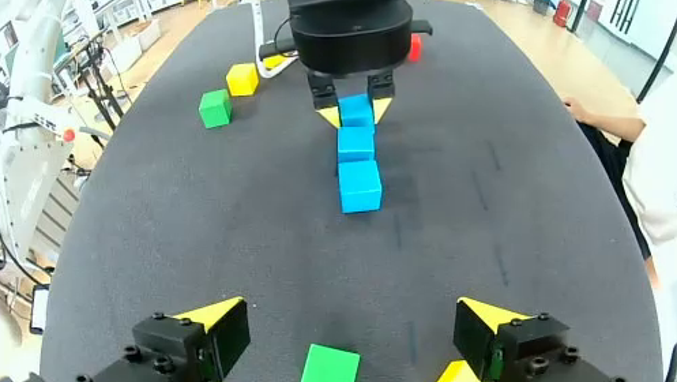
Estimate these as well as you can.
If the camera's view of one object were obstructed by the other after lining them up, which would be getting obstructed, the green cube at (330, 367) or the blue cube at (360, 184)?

the blue cube

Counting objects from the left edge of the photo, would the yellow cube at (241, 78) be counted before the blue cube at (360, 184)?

yes

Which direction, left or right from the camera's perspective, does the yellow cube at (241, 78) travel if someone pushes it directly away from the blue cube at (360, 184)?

left

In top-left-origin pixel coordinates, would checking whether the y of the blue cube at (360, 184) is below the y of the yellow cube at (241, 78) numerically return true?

no

